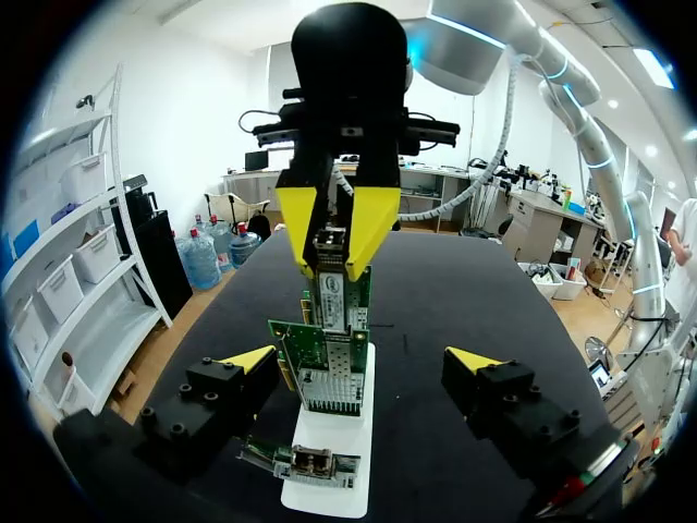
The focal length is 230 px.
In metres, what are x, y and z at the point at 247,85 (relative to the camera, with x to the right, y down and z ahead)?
(-1.531, -2.479, 2.120)

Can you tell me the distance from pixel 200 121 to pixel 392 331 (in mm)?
2640

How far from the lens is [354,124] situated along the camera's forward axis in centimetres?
13.8

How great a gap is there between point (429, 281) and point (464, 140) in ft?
9.343

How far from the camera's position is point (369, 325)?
342 mm

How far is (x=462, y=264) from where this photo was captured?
503 millimetres

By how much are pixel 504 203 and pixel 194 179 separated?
307.2 cm

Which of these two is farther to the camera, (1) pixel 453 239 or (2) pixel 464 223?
(2) pixel 464 223

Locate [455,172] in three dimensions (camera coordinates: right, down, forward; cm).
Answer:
(108.0, -105.2, 226.0)

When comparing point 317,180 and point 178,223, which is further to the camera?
point 178,223

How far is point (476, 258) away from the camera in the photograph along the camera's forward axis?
526mm

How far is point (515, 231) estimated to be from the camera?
5.360 ft

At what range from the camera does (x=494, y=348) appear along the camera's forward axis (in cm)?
29.2

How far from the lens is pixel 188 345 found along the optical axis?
26.8 cm

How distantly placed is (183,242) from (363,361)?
1889 mm

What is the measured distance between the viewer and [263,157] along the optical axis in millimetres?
2310

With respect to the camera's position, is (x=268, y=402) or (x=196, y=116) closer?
(x=268, y=402)
